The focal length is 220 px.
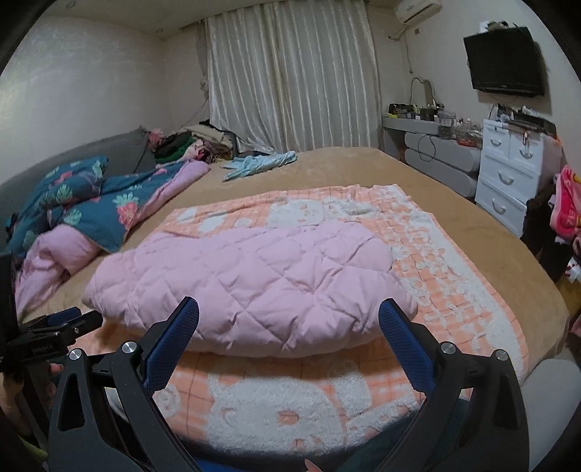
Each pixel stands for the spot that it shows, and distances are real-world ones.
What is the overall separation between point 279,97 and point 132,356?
3002 mm

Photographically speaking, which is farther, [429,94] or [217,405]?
[429,94]

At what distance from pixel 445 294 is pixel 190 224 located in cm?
81.8

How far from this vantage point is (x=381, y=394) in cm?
21.7

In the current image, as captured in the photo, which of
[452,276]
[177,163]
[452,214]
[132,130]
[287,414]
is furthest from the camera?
[132,130]

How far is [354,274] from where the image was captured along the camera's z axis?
28.7 centimetres

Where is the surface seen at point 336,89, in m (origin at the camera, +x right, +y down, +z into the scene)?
(0.608, -1.921, 2.354)

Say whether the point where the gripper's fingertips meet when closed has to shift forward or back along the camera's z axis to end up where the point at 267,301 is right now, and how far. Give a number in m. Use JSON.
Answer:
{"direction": "forward", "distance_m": 0.147}

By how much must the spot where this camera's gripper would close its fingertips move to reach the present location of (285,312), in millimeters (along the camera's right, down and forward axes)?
(-6, 53, 130)

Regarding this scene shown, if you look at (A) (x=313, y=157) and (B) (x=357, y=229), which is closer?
(B) (x=357, y=229)

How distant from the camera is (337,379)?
0.815 ft

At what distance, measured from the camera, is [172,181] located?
1.229 m

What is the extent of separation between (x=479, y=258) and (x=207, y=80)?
3.351 metres

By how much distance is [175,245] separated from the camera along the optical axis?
0.462 meters

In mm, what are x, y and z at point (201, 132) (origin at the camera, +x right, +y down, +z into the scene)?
(-1000, -1217, 2209)

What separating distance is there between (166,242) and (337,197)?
57.2cm

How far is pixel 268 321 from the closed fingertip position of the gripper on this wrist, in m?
0.145

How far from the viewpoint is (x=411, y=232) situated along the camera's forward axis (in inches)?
20.58

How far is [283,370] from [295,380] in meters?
0.024

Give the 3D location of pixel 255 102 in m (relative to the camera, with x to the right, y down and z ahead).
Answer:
(-0.439, -1.753, 2.479)

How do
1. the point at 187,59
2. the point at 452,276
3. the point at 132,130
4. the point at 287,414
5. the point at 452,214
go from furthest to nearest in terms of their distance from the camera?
the point at 187,59 > the point at 132,130 > the point at 452,214 > the point at 452,276 > the point at 287,414

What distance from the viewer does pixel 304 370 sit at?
0.270 m

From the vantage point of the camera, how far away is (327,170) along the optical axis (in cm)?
116.3

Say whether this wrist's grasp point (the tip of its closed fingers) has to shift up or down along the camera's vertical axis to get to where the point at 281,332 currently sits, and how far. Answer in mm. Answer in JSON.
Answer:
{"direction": "down", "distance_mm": 76}

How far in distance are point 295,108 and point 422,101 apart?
167.4 cm

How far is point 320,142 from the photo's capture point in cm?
274.8

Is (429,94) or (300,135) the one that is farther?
(300,135)
